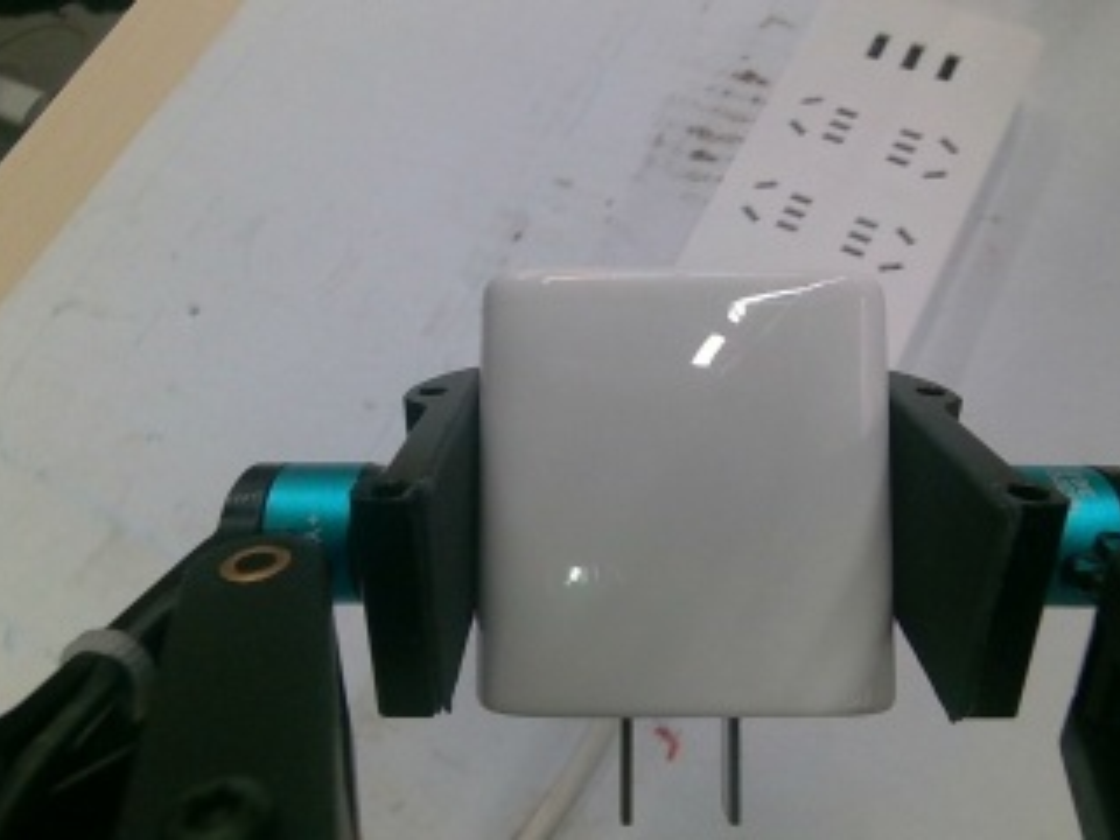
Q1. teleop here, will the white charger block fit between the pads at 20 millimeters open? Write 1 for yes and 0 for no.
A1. 0

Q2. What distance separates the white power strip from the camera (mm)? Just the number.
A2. 278

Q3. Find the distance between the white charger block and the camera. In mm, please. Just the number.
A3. 93

